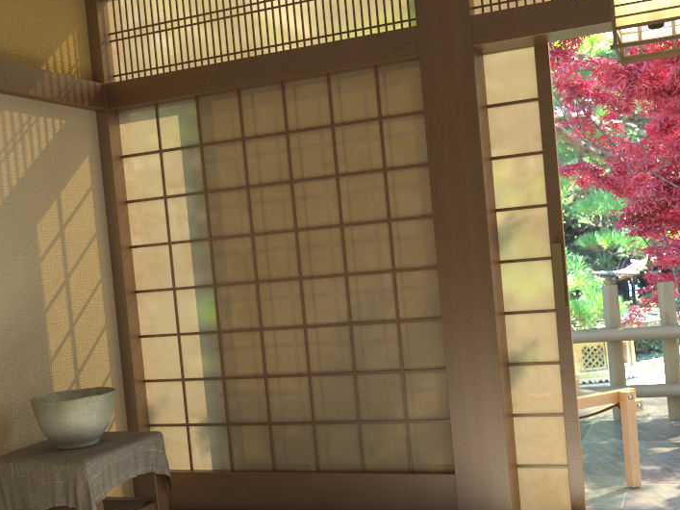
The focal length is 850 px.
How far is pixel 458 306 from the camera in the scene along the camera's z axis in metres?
3.98

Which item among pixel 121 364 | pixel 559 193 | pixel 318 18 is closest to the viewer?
pixel 559 193

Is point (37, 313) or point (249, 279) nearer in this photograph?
point (37, 313)

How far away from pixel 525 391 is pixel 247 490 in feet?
5.15

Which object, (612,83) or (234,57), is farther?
(612,83)

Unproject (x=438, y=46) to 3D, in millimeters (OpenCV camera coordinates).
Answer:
(457, -966, 3980)

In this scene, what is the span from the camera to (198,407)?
467cm

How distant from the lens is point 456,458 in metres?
4.01

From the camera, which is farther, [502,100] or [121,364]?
[121,364]

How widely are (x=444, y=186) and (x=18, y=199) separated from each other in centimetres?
203

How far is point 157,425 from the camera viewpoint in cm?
477

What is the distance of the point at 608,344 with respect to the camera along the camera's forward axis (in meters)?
6.41

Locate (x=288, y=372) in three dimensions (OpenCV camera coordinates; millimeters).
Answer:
(-270, 615, 4450)

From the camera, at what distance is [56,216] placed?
4386 mm

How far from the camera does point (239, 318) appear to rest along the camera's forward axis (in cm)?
455

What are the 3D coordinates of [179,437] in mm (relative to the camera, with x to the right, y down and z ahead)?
(-886, 1007, 4723)

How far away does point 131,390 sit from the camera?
15.5 ft

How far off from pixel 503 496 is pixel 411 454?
0.51 meters

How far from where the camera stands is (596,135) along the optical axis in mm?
9720

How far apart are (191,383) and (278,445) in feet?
1.97

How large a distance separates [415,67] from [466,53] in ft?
0.96

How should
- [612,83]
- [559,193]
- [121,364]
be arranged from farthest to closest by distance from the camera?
1. [612,83]
2. [121,364]
3. [559,193]

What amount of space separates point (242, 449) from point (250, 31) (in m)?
2.20
